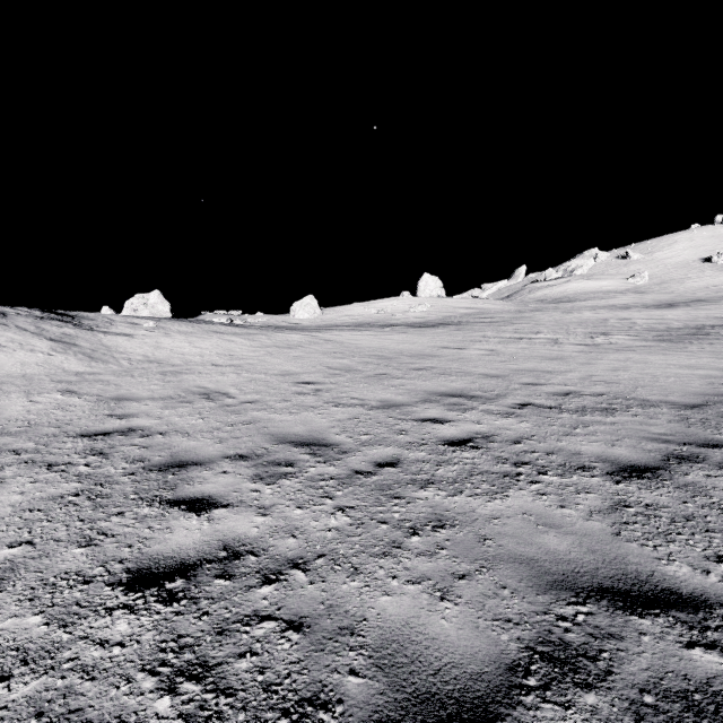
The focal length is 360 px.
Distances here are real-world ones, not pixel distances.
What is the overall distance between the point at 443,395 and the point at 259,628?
648cm

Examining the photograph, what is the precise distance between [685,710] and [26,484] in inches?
240

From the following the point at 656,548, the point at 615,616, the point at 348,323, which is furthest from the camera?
the point at 348,323

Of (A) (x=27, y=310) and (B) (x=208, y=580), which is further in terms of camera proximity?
(A) (x=27, y=310)

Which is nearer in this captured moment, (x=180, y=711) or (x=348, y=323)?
(x=180, y=711)

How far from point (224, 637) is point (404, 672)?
1.15 meters

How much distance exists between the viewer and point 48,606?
8.43 ft

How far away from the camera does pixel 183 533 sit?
338cm

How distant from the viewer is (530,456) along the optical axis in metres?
4.98

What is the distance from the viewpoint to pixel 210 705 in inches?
74.8

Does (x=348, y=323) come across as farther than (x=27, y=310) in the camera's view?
Yes

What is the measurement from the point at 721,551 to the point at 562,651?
1.95 meters

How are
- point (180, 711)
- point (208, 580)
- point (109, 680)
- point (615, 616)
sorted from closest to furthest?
point (180, 711), point (109, 680), point (615, 616), point (208, 580)

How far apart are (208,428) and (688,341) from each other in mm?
20307

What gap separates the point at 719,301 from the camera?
1508 inches

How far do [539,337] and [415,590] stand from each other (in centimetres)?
1851

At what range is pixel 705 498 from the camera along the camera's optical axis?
12.4 feet

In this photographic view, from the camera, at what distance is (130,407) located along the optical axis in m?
7.48

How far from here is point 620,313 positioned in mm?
30391

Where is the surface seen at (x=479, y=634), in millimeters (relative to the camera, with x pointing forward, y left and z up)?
(2266, -740, -1710)

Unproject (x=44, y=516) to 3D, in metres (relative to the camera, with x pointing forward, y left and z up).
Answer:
(3.63, 3.18, -1.56)

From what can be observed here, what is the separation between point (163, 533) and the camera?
338 cm

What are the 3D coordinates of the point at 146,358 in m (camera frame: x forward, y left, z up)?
(11.97, 7.13, 0.09)
